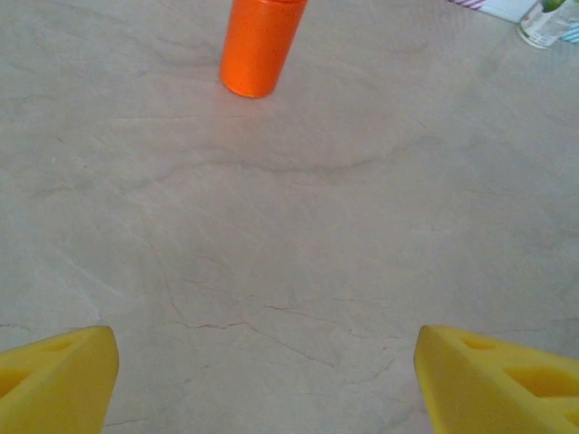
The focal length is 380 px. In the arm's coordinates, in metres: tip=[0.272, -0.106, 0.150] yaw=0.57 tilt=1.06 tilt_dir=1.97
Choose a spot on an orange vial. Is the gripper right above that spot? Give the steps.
Orange vial: pixel (264, 32)
Going straight down, the gripper lands at: (194, 402)
Error right in the picture ≈ 0.018 m
Error up in the picture ≈ 0.228 m
Picture right, in the arm's axes = (cos(yaw), sin(yaw)) = (cos(0.57), sin(0.57)) = (0.842, 0.540)
Picture up, in the arm's axes = (-sin(yaw), cos(yaw)) = (-0.540, 0.842)
Move = error right * picture right + error up * picture up = 0.018 * (0.842, 0.540) + 0.228 * (-0.540, 0.842) = (-0.108, 0.202) m
Target = tip + move = (0.272, -0.106) + (-0.108, 0.202) = (0.164, 0.096) m
Distance to move = sqrt((-0.108)^2 + 0.202^2) = 0.229 m
Lined up (within 0.02 m)? 0.229 >= 0.02, so no
